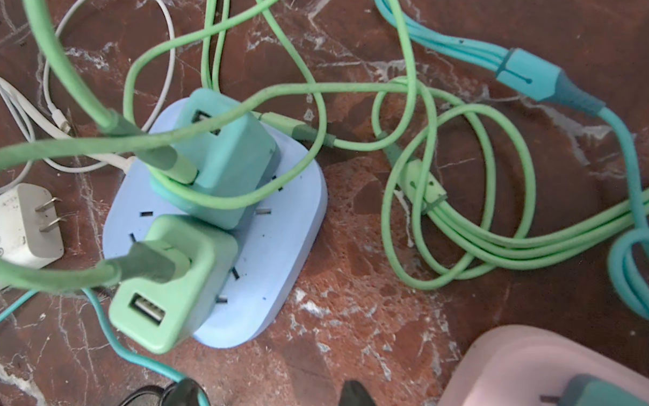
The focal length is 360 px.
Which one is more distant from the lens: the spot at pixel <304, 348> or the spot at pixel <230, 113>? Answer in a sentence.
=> In this photo, of the spot at pixel <304, 348> and the spot at pixel <230, 113>, the more distant one is the spot at pixel <304, 348>.
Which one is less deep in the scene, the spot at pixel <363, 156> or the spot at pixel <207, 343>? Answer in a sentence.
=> Checking the spot at pixel <363, 156> against the spot at pixel <207, 343>, the one with less depth is the spot at pixel <207, 343>.
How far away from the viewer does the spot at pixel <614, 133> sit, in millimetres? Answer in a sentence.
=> In camera coordinates, the spot at pixel <614, 133> has a depth of 182 millimetres.
